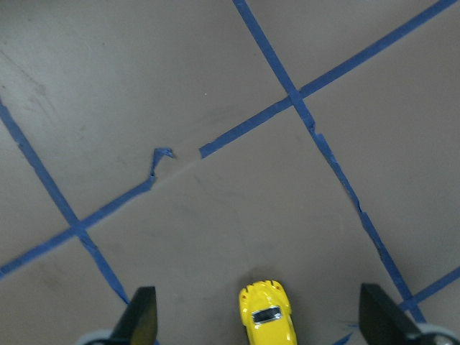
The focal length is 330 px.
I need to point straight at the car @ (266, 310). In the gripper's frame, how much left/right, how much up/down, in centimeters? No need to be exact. right by 2 / down by 8
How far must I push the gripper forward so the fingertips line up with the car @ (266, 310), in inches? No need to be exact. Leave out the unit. 5
